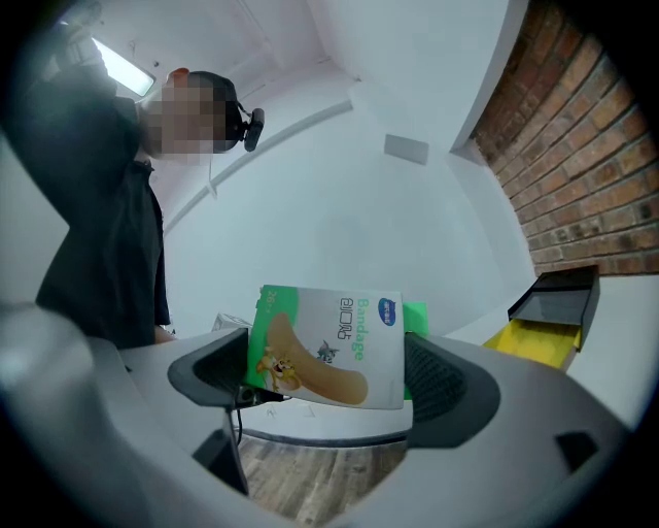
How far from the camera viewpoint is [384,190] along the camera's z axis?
29.26 inches

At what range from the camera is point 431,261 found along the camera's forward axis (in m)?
0.637

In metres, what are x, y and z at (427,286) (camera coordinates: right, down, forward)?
(0.457, 0.127, 0.629)

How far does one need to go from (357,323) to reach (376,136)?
109.2 cm

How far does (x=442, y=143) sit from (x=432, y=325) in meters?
0.840

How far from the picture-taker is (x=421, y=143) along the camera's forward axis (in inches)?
22.72

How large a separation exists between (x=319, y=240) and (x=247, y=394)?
0.698m

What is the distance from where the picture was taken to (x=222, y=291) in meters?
0.956

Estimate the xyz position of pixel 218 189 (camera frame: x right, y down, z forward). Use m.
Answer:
(-0.910, -0.581, 1.095)

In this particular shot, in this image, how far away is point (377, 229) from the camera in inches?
28.79

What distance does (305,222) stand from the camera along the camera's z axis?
2.755ft

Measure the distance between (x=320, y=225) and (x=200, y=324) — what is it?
124.5cm

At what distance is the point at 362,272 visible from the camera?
2.382 ft

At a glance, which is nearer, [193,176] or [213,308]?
[213,308]

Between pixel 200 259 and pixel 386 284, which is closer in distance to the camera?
pixel 386 284

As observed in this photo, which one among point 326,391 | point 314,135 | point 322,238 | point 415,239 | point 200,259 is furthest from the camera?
point 200,259

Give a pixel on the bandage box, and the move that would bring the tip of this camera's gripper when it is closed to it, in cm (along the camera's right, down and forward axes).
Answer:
(327, 349), offset (0.7, -0.5, -3.1)

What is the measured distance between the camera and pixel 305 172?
88.2 centimetres
